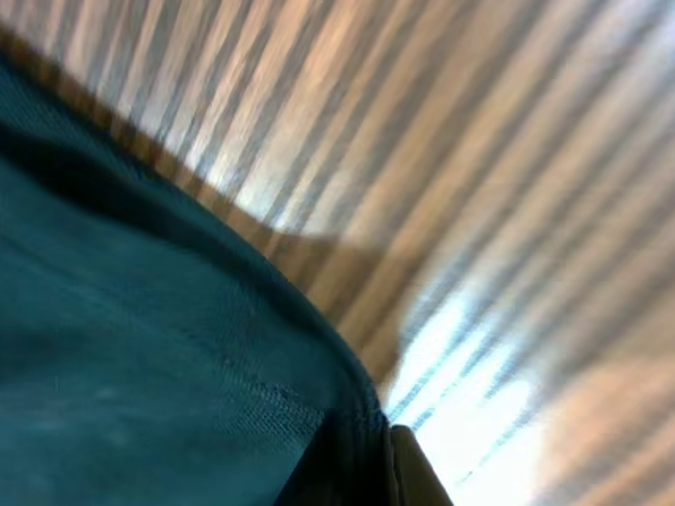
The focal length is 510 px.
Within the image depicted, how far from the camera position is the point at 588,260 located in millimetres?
86

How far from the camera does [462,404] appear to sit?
10.4 cm

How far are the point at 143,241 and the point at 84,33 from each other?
35 mm

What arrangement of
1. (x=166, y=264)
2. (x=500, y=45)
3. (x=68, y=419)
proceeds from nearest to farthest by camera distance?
1. (x=500, y=45)
2. (x=166, y=264)
3. (x=68, y=419)

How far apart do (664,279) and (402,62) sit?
0.192 feet

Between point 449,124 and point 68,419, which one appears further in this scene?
point 68,419

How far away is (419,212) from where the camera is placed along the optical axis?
86 millimetres

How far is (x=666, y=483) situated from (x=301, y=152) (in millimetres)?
105

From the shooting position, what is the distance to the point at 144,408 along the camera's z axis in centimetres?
11.4

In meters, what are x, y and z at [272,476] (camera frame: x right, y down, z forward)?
(-0.014, 0.049, 0.111)

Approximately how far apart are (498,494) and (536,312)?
1.95 inches

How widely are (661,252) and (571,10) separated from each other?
4.3 centimetres

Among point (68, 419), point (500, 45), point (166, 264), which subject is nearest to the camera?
point (500, 45)

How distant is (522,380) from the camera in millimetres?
99

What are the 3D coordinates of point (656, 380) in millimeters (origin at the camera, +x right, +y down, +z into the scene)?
(62, 25, 96)

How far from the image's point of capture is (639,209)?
8.1 cm

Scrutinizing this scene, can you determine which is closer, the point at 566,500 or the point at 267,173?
the point at 267,173

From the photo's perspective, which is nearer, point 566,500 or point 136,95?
point 136,95

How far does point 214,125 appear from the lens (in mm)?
83

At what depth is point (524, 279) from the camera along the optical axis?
8.9 cm

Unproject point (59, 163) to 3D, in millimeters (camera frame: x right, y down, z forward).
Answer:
(-48, -16, 91)

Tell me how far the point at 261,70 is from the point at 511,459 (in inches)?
3.65

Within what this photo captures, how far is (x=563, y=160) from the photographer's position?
79 mm
